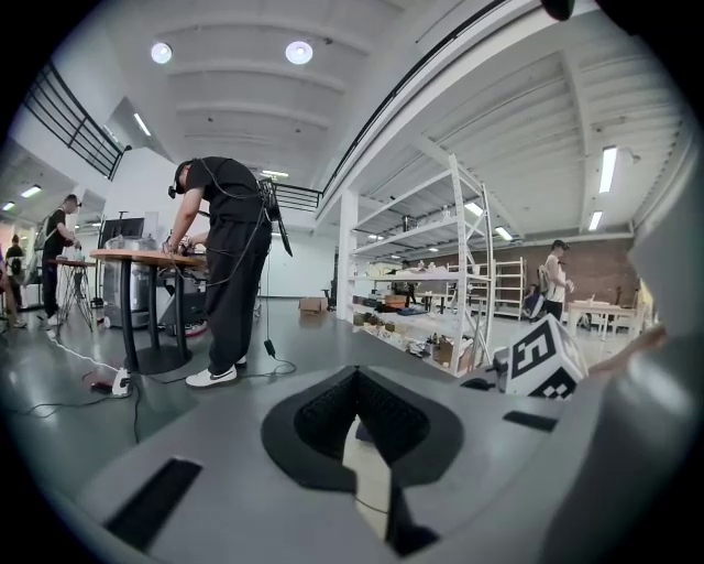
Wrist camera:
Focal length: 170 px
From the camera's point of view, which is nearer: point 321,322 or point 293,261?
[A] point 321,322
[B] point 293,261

A

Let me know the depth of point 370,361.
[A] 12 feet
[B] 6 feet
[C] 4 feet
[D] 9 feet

C

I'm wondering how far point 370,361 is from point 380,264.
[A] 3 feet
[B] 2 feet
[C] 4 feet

C

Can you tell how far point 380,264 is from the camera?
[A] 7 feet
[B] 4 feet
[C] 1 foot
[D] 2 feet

A

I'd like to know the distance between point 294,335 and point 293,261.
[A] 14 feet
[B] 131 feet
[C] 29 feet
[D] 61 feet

A

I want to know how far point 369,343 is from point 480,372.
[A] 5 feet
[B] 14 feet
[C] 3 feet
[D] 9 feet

A

